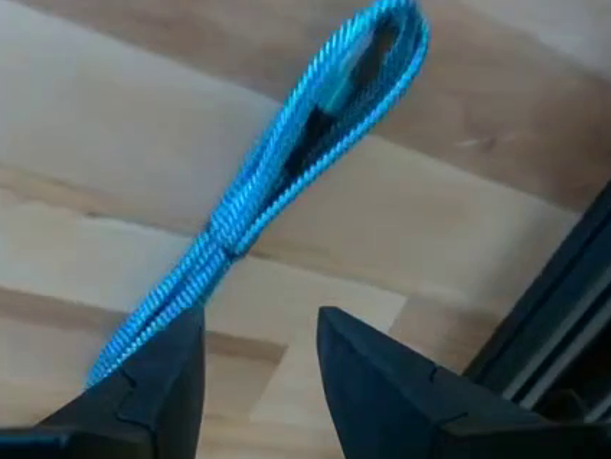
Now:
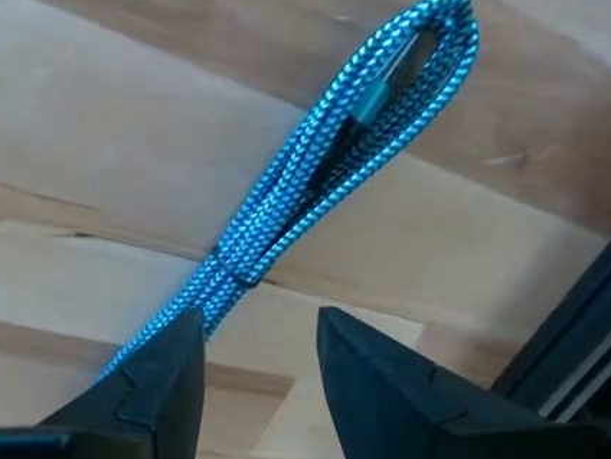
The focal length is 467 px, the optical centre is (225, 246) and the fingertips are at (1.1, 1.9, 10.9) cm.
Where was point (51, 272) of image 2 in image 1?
[65, 246]
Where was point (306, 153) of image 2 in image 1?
[281, 140]
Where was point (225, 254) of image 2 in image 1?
[216, 229]
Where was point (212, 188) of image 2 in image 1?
[203, 171]
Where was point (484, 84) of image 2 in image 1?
[448, 74]
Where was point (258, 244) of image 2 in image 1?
[244, 219]
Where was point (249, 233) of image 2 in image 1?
[236, 210]
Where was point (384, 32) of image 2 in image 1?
[339, 35]
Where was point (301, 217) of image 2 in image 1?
[280, 195]
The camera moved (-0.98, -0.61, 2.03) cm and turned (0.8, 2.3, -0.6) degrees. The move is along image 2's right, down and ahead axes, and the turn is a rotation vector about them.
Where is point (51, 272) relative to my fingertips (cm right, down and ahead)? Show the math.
Same point in image 1: (65, 246)
Lens distortion: small
Without the rotation = (65, 246) rotated by (-0.8, -2.3, 0.6) degrees = (44, 251)
Disparity in y = 251 - 272 = -21 px
Pixels from centre = 251 - 246 = 5 px
Depth = (focal length * move down - pixels from centre * move ahead) / disparity = (467 * (-0.61) - 5 * 2.03) / (-21) = (-284.87 - 10.15) / (-21) = -295.02 / (-21) = 14.0 cm
Right of the camera = (x - centre x) * depth / focal length = (51 - 225) * 14.0 / 467 = -5.2 cm
Down from the camera = (y - centre y) * depth / focal length = (272 - 246) * 14.0 / 467 = 0.8 cm
Offset = (right, down, depth) - fingertips = (-5.2, 0.8, 14.0) - (1.1, 1.9, 10.9) = (-6.3, -1.1, 3.1) cm
Is that point where the fingertips would close? no
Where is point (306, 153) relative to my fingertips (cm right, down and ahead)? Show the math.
Same point in image 1: (281, 140)
Lens distortion: small
Without the rotation = (281, 140) rotated by (-0.8, -2.3, 0.6) degrees = (263, 148)
Disparity in x = 263 - 306 = -43 px
Pixels from centre = 263 - 225 = 38 px
Depth = (focal length * move right - pixels from centre * move ahead) / disparity = (467 * (-0.98) - 38 * 2.03) / (-43) = (-457.66 - 77.14) / (-43) = -534.8 / (-43) = 12.4 cm
Right of the camera = (x - centre x) * depth / focal length = (306 - 225) * 12.4 / 467 = 2.2 cm
Down from the camera = (y - centre y) * depth / focal length = (153 - 246) * 12.4 / 467 = -2.5 cm
Offset = (right, down, depth) - fingertips = (2.2, -2.5, 12.4) - (1.1, 1.9, 10.9) = (1.1, -4.4, 1.5) cm
Is that point where the fingertips would close? no
